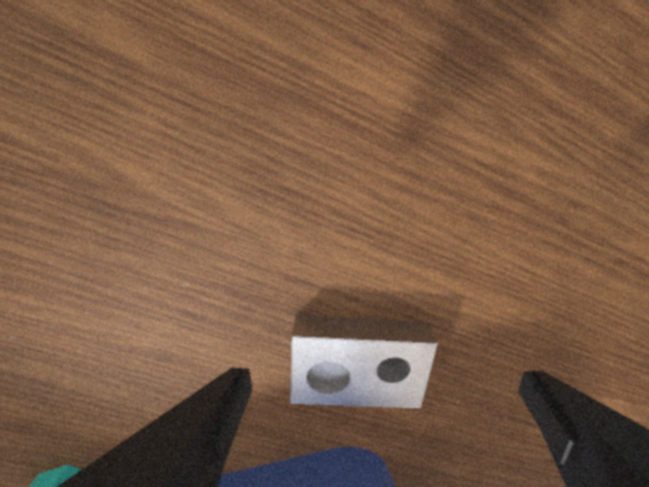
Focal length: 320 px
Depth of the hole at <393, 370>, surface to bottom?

0.5 inches

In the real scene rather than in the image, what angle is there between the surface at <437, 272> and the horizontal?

0 degrees

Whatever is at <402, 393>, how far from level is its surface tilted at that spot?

0 degrees

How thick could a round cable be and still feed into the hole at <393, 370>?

0.6 inches

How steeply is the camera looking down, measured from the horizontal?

67 degrees

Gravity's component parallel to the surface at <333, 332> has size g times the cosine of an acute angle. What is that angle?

2 degrees

